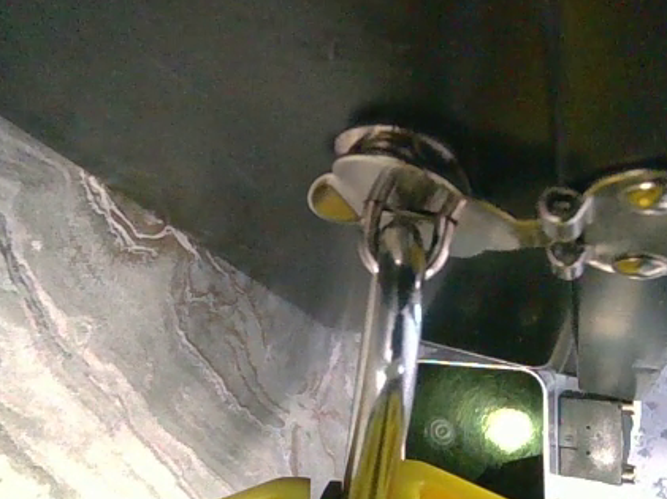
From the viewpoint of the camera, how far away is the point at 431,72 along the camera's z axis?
60 millimetres

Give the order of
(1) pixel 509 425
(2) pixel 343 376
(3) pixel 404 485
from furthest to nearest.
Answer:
(2) pixel 343 376
(1) pixel 509 425
(3) pixel 404 485

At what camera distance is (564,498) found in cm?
16.2

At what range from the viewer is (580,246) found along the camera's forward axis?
7.6cm

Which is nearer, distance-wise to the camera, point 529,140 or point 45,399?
point 529,140

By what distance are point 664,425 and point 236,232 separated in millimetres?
690

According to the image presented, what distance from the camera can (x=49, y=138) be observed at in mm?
87

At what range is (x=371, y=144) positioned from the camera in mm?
72

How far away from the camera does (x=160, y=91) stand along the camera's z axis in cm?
7.3

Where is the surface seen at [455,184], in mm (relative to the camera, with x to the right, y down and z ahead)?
(14, -8, 73)

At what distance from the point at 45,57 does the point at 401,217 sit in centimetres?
4.4

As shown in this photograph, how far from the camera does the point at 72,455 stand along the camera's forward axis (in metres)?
0.100

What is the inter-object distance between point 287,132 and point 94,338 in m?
0.051

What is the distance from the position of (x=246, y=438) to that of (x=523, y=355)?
72 mm

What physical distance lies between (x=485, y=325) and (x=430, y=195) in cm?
7.3

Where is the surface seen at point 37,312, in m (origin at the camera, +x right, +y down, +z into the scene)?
(-0.044, 0.009, 0.091)

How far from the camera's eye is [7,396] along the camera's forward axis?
0.088 metres

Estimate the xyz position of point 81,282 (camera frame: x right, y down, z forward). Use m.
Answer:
(-0.040, 0.005, 0.098)

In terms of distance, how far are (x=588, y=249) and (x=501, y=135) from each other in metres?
0.020

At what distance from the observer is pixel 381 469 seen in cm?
7.2

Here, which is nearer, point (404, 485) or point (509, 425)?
point (404, 485)

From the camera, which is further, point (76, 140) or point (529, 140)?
point (76, 140)

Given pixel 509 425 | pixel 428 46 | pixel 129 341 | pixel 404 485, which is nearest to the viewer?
pixel 428 46
